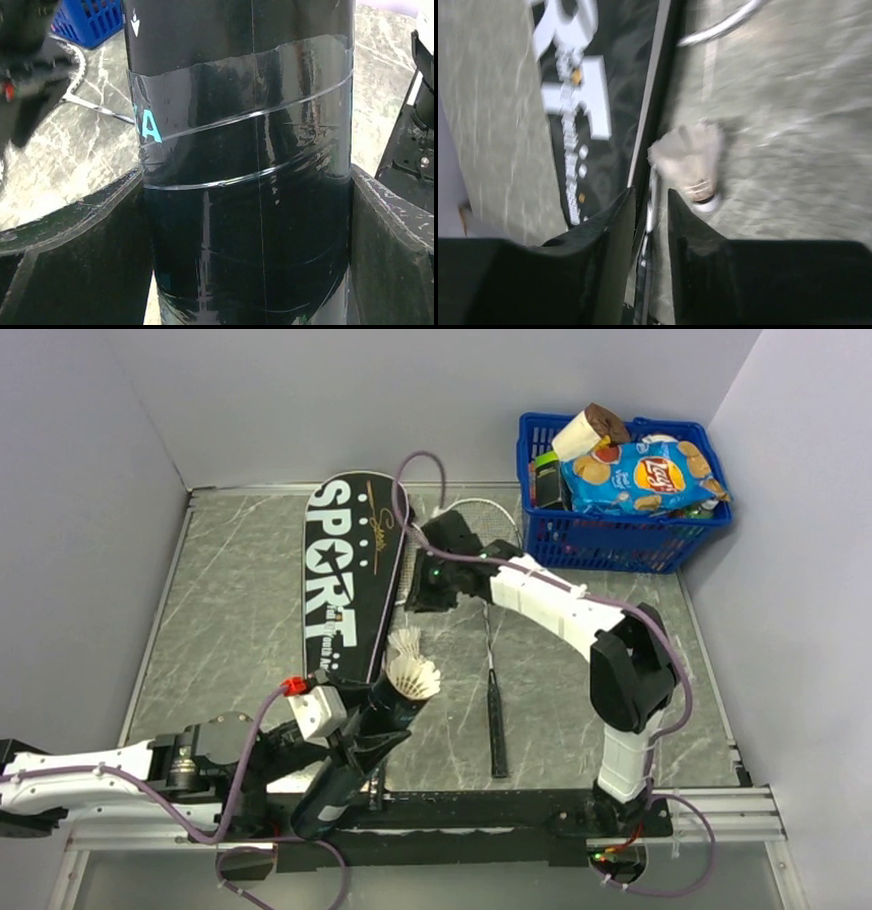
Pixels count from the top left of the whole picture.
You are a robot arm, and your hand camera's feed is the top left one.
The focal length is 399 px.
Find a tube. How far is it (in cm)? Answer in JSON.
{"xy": [244, 79], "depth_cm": 9.0}
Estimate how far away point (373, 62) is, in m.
0.631
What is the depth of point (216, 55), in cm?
8.8
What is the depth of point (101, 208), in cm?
9.5
